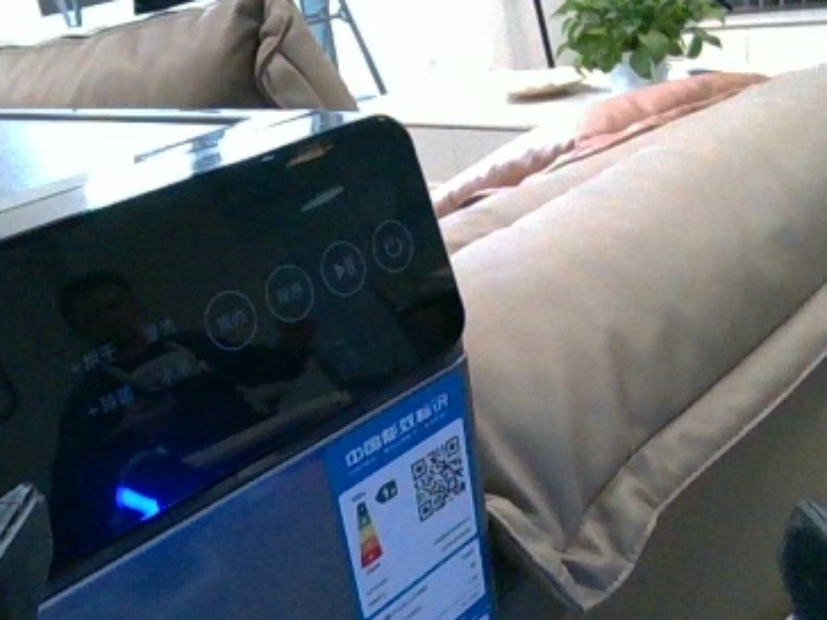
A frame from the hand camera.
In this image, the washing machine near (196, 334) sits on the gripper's left.
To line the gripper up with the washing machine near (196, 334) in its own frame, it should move 45 mm left and 58 mm down.
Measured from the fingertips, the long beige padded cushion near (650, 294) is 434 mm away.
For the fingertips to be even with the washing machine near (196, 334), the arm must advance 151 mm.
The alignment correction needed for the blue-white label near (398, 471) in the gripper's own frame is 18 mm right and 131 mm down.
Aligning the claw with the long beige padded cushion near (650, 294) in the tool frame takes 172 mm right and 151 mm down.
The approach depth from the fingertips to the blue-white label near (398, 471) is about 183 mm.
